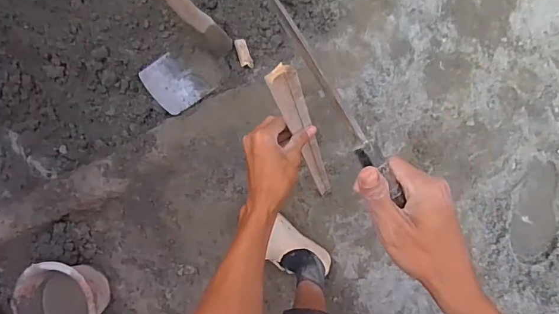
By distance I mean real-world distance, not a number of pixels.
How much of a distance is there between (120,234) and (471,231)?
3.341ft

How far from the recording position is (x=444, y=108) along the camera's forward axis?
121.2 centimetres

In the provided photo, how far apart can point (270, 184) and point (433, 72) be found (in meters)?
0.884

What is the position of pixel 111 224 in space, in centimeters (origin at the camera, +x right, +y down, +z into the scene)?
(-49.4, 19.9, 117.8)

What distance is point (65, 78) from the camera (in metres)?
1.187

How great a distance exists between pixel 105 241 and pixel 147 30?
63.4 cm

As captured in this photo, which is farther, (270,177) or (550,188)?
(550,188)

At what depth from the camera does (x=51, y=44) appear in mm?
1164

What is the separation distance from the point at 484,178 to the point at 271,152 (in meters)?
0.898

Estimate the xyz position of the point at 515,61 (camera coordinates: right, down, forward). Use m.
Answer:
(0.676, -0.275, 1.191)

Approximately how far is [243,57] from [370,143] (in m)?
0.856

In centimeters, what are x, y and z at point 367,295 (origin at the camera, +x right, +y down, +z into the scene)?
(24.9, 39.7, 116.8)

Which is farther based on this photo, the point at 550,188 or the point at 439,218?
the point at 550,188

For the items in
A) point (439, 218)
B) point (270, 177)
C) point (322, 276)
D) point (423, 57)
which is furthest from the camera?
point (423, 57)

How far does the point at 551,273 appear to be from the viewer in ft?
3.631

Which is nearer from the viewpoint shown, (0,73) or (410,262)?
(410,262)

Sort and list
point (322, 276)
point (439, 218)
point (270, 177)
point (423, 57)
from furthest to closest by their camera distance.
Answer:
point (423, 57) → point (322, 276) → point (270, 177) → point (439, 218)

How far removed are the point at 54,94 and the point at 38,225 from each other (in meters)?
0.401

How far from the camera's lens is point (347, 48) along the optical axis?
1092 mm

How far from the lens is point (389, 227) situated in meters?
0.354

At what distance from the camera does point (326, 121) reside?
116.4cm

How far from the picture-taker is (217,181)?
1158mm

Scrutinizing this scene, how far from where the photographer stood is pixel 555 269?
1108mm
